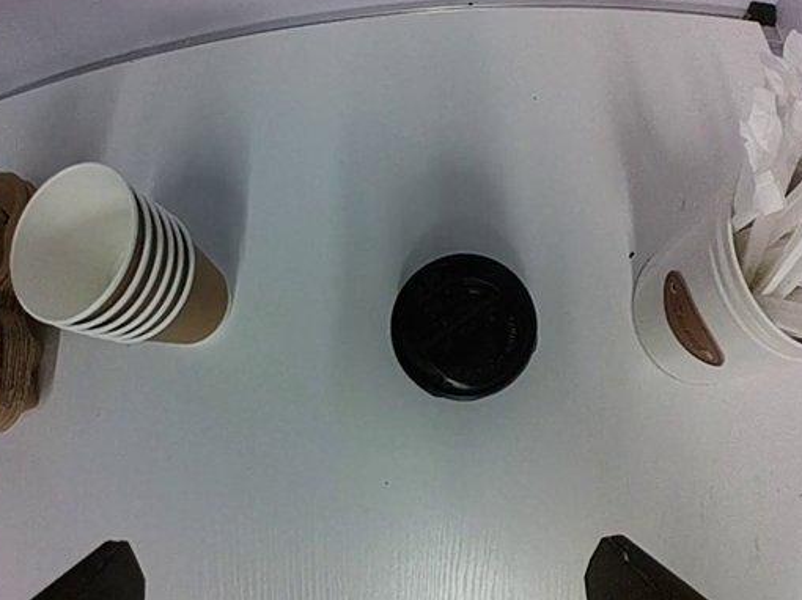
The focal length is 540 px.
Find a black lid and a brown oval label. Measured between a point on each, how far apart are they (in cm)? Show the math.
Black lid: pixel (464, 313), depth ≈ 31.9 cm
Brown oval label: pixel (687, 325), depth ≈ 25.8 cm
Offset in the image plane ≈ 11.6 cm
Depth offset = 31.9 - 25.8 = 6.1 cm
Straight-line distance = √(offset in the image plane² + depth offset²) = √(11.6² + 6.1²) = 13.1 cm
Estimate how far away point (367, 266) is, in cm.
38.6
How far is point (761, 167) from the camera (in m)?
0.146
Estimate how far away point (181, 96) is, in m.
0.458
